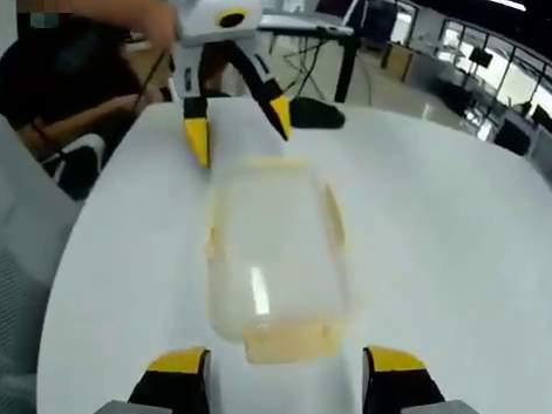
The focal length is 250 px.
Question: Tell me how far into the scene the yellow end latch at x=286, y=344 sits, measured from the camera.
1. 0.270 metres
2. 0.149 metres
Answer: 2.

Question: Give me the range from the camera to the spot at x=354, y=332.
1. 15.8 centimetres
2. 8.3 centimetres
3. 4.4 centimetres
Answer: 1.

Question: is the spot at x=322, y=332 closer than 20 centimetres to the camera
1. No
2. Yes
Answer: 2.

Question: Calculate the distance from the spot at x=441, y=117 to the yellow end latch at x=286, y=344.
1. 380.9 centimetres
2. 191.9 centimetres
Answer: 1.

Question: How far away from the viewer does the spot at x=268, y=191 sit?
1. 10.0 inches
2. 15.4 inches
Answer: 1.

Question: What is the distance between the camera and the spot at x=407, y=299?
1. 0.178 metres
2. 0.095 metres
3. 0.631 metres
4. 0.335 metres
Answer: 1.

